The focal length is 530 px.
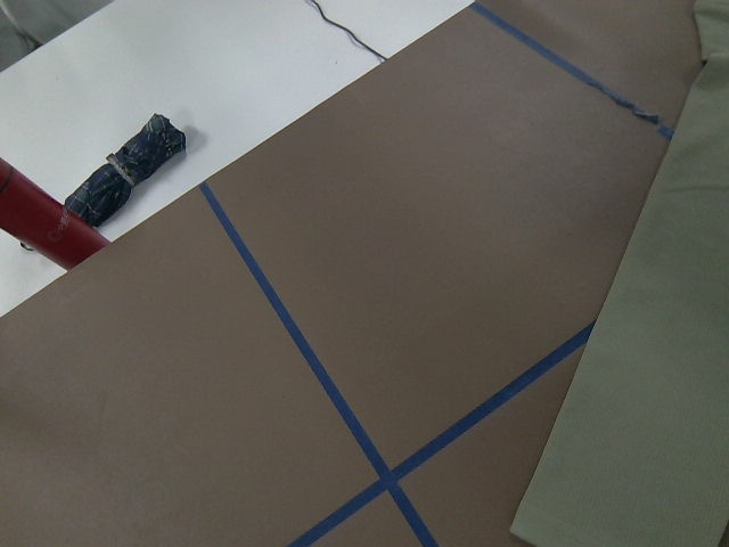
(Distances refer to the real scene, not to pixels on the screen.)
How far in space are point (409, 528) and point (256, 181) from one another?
0.963ft

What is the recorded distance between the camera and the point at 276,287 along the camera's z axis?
0.42 m

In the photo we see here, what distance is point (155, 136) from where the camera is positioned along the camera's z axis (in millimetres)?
552

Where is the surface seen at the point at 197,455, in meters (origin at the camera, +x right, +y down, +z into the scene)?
(-0.120, 0.128, 0.380)

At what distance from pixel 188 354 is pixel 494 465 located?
23.8cm

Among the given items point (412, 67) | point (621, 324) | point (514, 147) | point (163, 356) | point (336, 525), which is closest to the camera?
point (336, 525)

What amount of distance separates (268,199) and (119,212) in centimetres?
19.8

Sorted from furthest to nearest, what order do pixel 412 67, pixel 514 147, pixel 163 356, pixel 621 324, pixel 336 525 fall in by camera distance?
pixel 412 67 > pixel 514 147 > pixel 163 356 > pixel 621 324 > pixel 336 525

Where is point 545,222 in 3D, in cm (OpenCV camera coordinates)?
(14.0, -4.2, 41.1)

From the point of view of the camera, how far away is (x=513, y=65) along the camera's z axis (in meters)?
0.46

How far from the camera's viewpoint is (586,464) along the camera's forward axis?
0.35 m

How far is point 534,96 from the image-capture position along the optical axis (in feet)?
1.48

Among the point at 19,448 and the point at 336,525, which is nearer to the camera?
the point at 336,525

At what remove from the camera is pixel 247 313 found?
1.353ft

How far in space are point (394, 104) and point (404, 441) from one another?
0.28 m

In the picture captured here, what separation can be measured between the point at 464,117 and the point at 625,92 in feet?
0.44

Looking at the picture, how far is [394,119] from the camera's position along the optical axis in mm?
458

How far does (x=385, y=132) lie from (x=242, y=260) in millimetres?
163

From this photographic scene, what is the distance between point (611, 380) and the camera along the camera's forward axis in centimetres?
36.5

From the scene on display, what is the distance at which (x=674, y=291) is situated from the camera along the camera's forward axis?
1.251ft

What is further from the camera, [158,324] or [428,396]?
[158,324]

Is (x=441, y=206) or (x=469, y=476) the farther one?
(x=441, y=206)

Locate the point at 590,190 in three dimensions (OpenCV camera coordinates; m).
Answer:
(0.177, -0.067, 0.416)
